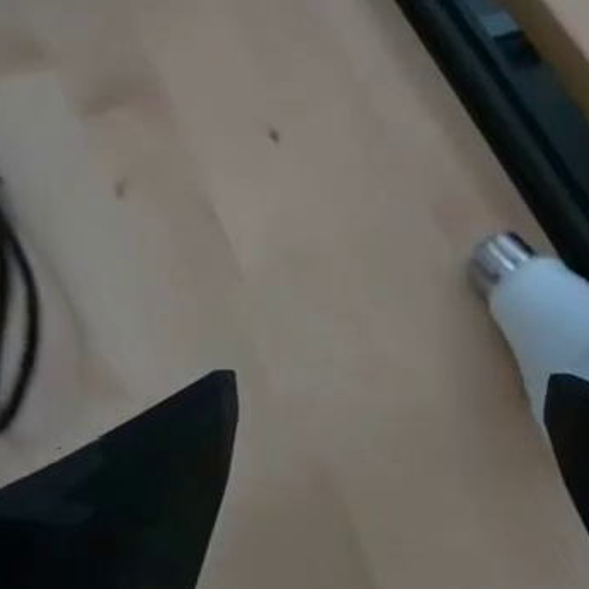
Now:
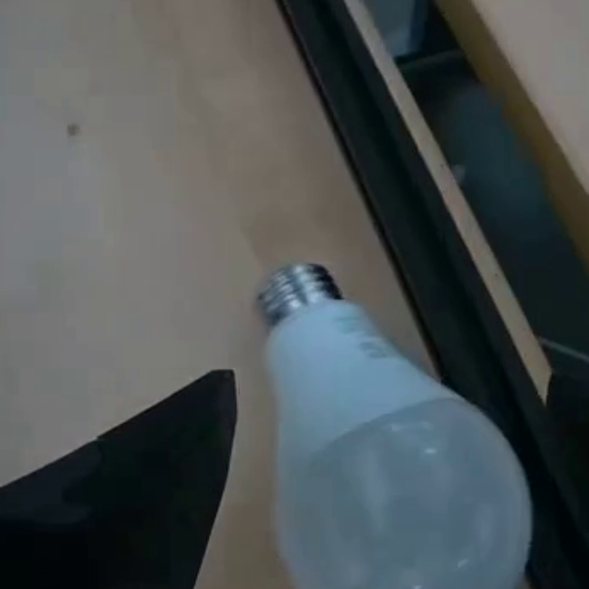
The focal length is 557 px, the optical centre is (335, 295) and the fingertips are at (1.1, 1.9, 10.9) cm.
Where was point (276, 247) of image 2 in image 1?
[458, 225]
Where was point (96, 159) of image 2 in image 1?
[295, 159]
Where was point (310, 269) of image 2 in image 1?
[509, 237]
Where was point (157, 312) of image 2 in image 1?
[379, 279]
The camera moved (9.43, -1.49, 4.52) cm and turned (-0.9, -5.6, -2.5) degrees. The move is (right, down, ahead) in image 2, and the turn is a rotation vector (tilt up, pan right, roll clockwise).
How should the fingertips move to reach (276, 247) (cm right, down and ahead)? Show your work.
Same point in image 1: (458, 225)
Lens distortion: small
With the camera's turn undone = (458, 225) rotated by (0.9, 5.6, 2.5) degrees = (520, 221)
Parallax in x = 520 − 276 = 244 px
Pixels from centre = 520 − 335 = 185 px
Depth = (focal length × move right − pixels from centre × move ahead) / parallax = (557 × 9.43 − 185 × 4.52) / 244 = (5252.51 − 836.2) / 244 = 4416.31 / 244 = 18.1 cm
Right of the camera = (x − centre x) × depth / focal length = (276 − 335) × 18.1 / 557 = -1.9 cm
Down from the camera = (y − centre y) × depth / focal length = (247 − 295) × 18.1 / 557 = -1.6 cm
Offset = (right, down, depth) − fingertips = (-1.9, -1.6, 18.1) − (1.1, 1.9, 10.9) = (-3.0, -3.5, 7.2) cm
Between the fingers? no
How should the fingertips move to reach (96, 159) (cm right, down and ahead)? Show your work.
Same point in image 1: (295, 159)
Lens distortion: small
With the camera's turn undone = (295, 159) rotated by (0.9, 5.6, 2.5) degrees = (356, 149)
Parallax in x = 356 − 96 = 260 px
Pixels from centre = 356 − 335 = 21 px
Depth = (focal length × move right − pixels from centre × move ahead) / parallax = (557 × 9.43 − 21 × 4.52) / 260 = (5252.51 − 94.92) / 260 = 5157.59 / 260 = 19.8 cm
Right of the camera = (x − centre x) × depth / focal length = (96 − 335) × 19.8 / 557 = -8.5 cm
Down from the camera = (y − centre y) × depth / focal length = (159 − 295) × 19.8 / 557 = -4.8 cm
Offset = (right, down, depth) − fingertips = (-8.5, -4.8, 19.8) − (1.1, 1.9, 10.9) = (-9.6, -6.7, 8.9) cm
Between the fingers? no
